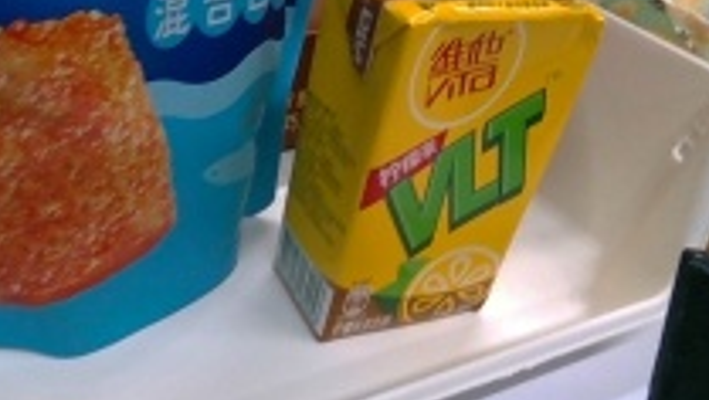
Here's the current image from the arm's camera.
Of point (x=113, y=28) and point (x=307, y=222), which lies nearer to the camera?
point (x=113, y=28)
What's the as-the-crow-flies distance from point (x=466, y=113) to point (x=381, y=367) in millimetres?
approximately 83 mm
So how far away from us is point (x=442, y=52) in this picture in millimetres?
approximately 190 mm
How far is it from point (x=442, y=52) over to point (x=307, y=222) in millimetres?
approximately 71 mm
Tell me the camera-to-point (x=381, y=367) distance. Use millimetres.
approximately 234 mm
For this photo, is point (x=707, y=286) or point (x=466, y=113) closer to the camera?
point (x=707, y=286)
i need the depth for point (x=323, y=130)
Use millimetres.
approximately 220 mm
